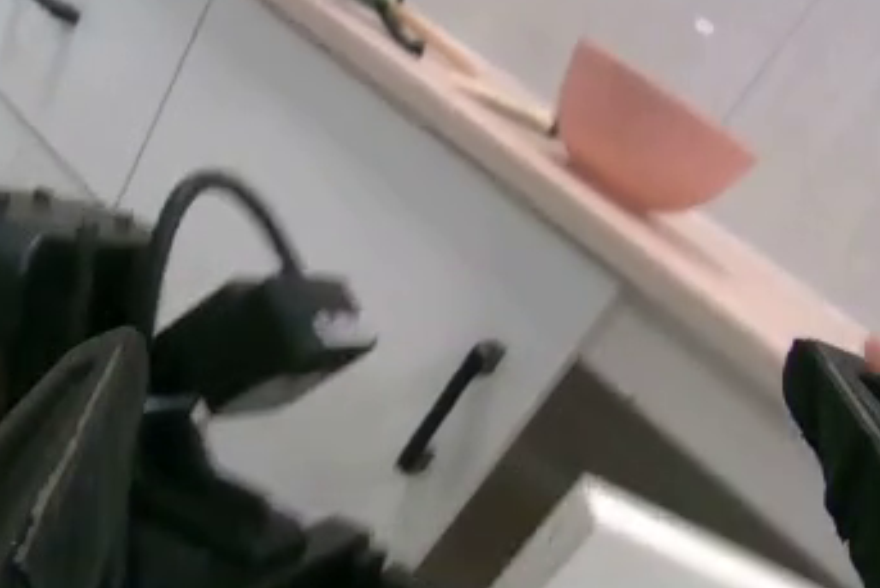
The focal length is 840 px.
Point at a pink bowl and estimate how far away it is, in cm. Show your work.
Location: (650, 150)
Endpoints: (559, 93), (714, 193)
Apparent span = √((714 − 559)² + (193 − 93)²) = 184 px
Actual span ≈ 12.2 cm
Depth = focal length × actual span / apparent span = 840 × 12.2 / 184 = 55.7 cm
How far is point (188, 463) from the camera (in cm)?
25.2
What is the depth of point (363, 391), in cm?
56.3
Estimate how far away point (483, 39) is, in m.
1.16
